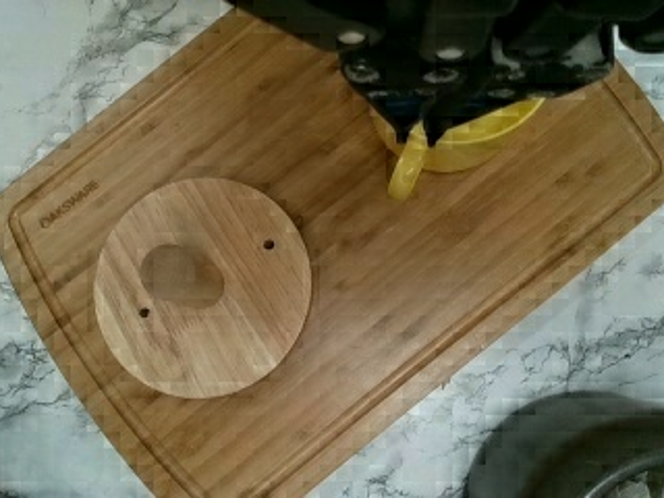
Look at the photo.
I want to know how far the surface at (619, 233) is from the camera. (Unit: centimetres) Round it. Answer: 43cm
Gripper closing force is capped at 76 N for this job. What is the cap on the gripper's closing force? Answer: 76 N
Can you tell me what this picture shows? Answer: A black gripper is over a yellow cup-like item with a handle on a wooden board, with a round wooden piece nearby, on a marble-patterned surface with part of a dark round object in the corner.
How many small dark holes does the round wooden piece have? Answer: Two holes
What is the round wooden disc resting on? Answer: The round wooden disc is resting on a larger wooden board.
